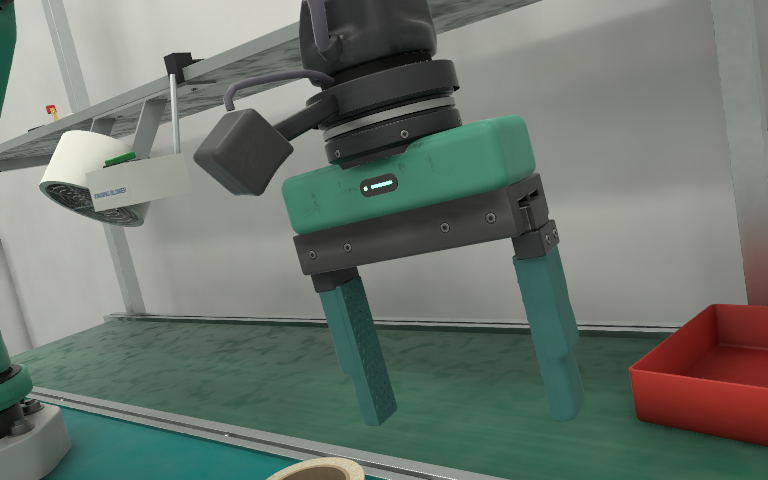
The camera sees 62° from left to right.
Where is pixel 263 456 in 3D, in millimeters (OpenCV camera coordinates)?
(-110, 197, 583)

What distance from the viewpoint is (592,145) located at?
32.14 inches

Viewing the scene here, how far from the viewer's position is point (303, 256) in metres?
0.306

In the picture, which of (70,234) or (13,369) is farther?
(70,234)

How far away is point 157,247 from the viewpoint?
1.501 metres

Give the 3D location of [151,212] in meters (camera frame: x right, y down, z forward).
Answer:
(-0.539, -0.064, 1.481)

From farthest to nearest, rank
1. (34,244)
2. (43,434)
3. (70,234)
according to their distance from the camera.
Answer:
(34,244) > (70,234) > (43,434)

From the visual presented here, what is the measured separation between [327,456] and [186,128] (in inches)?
37.24

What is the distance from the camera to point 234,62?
68.1 centimetres

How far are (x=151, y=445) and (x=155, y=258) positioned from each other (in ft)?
3.033

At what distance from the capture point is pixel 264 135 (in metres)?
0.227

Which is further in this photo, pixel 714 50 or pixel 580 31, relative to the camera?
pixel 580 31

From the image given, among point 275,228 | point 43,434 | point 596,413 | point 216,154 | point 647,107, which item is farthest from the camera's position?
point 275,228

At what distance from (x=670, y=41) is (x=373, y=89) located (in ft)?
1.978

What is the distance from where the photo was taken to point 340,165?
28.5 cm

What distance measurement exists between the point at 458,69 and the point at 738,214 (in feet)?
1.404

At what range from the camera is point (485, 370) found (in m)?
0.687

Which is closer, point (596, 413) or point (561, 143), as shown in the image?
point (596, 413)

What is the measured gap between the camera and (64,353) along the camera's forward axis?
1185mm

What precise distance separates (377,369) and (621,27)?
0.609 metres

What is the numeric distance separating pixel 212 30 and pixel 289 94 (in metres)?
0.225

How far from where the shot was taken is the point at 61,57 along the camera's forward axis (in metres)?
1.338

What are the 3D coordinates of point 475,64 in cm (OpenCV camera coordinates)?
(12.7, -24.4, 88.9)
